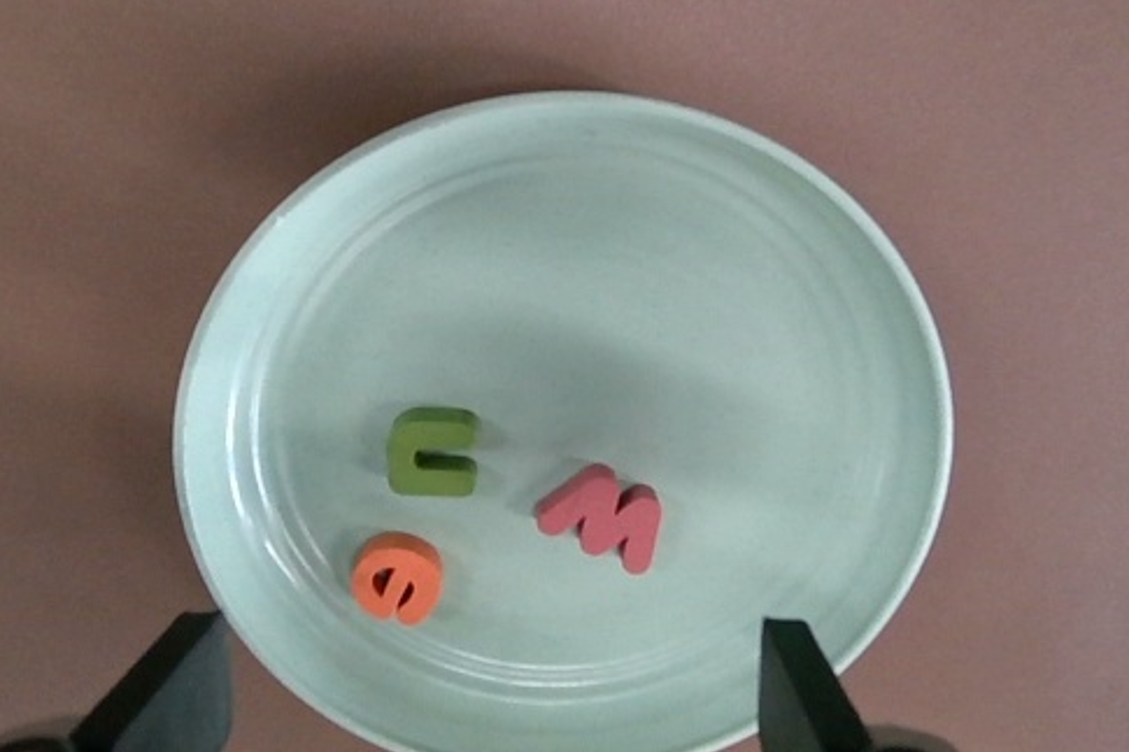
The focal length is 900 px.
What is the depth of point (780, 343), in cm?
24.4
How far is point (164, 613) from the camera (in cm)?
27.0
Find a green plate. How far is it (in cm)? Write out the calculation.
Location: (615, 275)
Edges: (175, 436), (950, 436)
Span in the image = 950 - 175 = 775 px
Physical span ~ 19.4 cm
Depth = focal length * physical span / span in the image = 900 * 19.4 / 775 = 22.5 cm
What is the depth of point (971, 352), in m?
0.252
